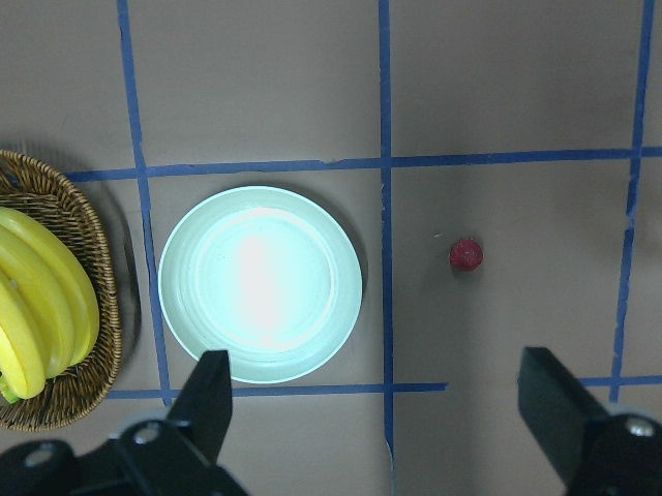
lateral gap from the gripper to the plate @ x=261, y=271 (centimetres; use signs: + is right):
-10
the plate forward distance from tips along the approach axis (centimetres):
32
